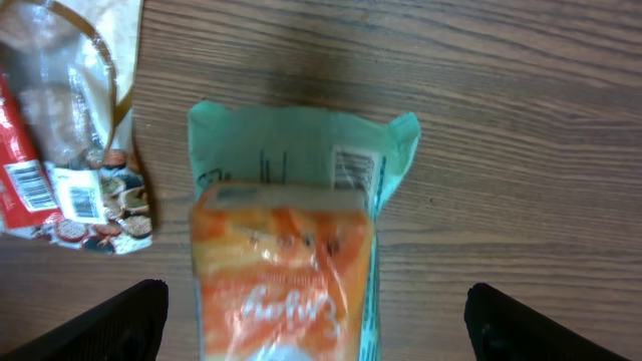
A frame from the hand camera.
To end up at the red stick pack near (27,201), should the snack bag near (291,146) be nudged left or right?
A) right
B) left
B)
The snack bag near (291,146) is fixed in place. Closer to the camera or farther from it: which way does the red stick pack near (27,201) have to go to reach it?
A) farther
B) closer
B)
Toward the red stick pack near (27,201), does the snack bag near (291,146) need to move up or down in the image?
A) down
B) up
A)
